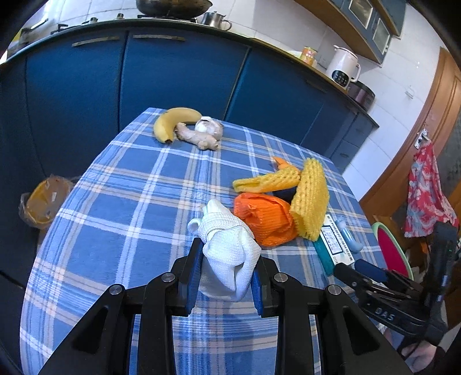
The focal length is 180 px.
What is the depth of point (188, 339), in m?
0.11
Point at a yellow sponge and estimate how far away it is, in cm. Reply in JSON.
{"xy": [309, 203], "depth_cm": 17.1}
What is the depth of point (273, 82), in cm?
54.8
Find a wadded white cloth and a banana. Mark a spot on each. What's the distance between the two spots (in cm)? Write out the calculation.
Wadded white cloth: pixel (231, 250), depth ≈ 8.9 cm
Banana: pixel (165, 124), depth ≈ 27.3 cm
Gap in the image plane ≈ 18.4 cm
Depth gap = 27.3 − 8.9 = 18.4 cm
Distance = √(gap in the image plane² + depth gap²) = √(18.4² + 18.4²) = 26.0 cm
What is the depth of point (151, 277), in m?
0.14
